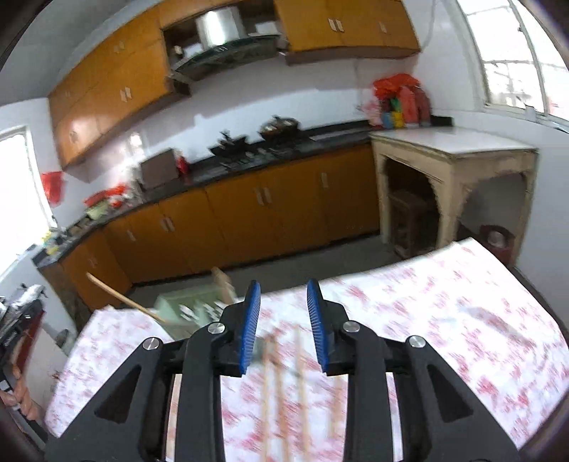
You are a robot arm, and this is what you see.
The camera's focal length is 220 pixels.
From the viewpoint of this shot, is the surface at column 329, row 197 under 2.7 m away?
Yep
What's the length of the vector from the surface at column 211, row 253 to the surface at column 329, row 197? Roughly is fine.
Approximately 1.0 m
how far away is the surface at column 327, row 142 from the surface at column 275, row 236
Roughly is fine.
Approximately 0.8 m
Depth estimate for the surface at column 327, row 142, please. Roughly is fine.
Approximately 1.5 m
Give the depth of the surface at column 381, row 264 relative to the camera. Roughly is fine.
Approximately 1.3 m
What distance is there between the surface at column 381, row 264 and the surface at column 306, row 221? Roughly is fine.
Approximately 0.6 m
